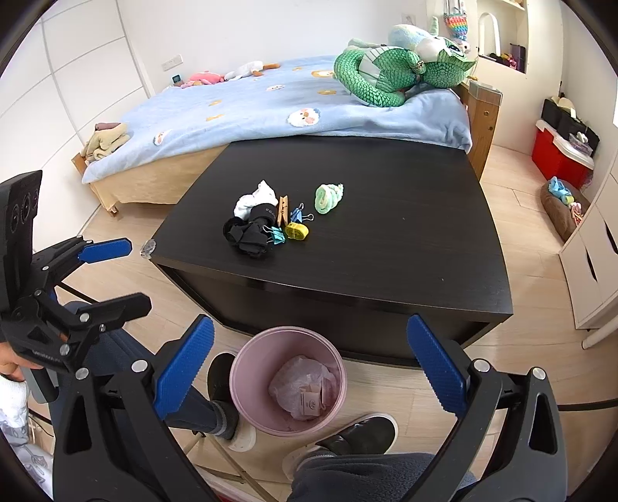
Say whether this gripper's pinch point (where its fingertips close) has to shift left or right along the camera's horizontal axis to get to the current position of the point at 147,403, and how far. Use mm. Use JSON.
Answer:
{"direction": "left", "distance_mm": 49}

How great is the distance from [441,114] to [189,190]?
1.939ft

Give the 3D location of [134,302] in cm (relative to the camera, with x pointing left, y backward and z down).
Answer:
(10.9, -11.7, 3.3)

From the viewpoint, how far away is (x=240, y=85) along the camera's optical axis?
3.467ft

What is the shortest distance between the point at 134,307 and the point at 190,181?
75.3cm

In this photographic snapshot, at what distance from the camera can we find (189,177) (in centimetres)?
72.4

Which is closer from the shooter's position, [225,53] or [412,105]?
[412,105]

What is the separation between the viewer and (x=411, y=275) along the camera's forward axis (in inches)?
10.32

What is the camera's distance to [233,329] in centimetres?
63.8

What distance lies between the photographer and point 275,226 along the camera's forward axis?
13.20 inches

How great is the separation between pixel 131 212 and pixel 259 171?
126.4 centimetres

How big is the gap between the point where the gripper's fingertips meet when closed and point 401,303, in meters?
0.16

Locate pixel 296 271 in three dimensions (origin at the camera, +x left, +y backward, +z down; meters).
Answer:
(0.015, -0.292, 0.026)

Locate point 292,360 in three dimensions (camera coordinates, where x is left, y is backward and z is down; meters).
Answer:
(0.038, -0.535, 0.270)

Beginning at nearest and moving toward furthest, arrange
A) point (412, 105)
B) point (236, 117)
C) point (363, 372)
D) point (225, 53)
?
1. point (412, 105)
2. point (363, 372)
3. point (236, 117)
4. point (225, 53)

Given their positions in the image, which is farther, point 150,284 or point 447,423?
point 150,284

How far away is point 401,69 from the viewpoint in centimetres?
42.6

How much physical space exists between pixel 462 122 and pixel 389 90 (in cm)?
21.4

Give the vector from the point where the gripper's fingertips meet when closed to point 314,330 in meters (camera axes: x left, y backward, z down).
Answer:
(-0.010, -0.332, 0.125)

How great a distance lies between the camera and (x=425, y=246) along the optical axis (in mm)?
283

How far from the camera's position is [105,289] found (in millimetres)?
842

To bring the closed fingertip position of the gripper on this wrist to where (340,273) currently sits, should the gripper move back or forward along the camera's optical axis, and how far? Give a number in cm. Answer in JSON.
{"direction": "forward", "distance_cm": 15.2}

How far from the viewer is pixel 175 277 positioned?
44.0 cm

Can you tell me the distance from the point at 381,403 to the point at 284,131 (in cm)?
70.4

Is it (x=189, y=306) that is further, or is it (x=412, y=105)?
(x=189, y=306)

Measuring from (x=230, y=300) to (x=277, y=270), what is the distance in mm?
228

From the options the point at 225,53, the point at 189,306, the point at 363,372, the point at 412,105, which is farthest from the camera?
the point at 225,53
